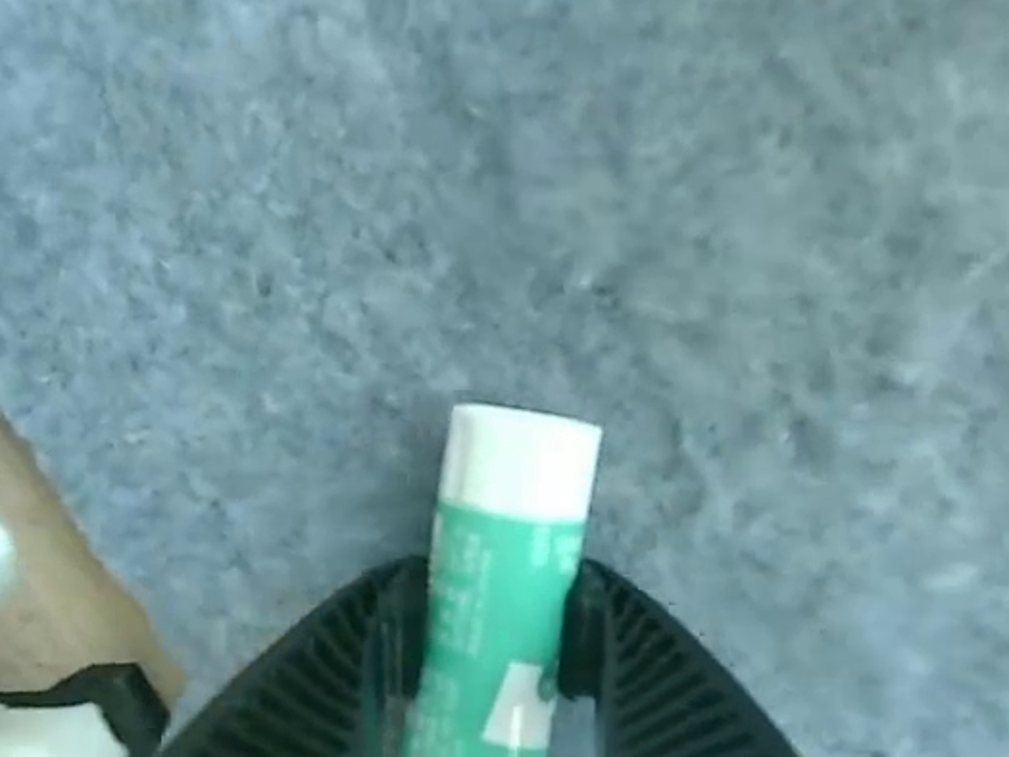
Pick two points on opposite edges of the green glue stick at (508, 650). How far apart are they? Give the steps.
True span ≈ 1.8 cm
Edges: (427, 637), (558, 659)
Span in pixels = √((558 − 427)² + (659 − 637)²) = 133 px
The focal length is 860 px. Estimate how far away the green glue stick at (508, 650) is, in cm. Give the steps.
Distance = focal length × true span / span in pixels = 860 × 1.8 / 133 = 11.6 cm
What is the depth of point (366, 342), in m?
0.156
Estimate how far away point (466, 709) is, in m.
0.117
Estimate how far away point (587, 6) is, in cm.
13.8
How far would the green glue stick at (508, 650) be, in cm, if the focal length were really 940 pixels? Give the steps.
Distance = focal length × true span / span in pixels = 940 × 1.8 / 133 = 12.7 cm
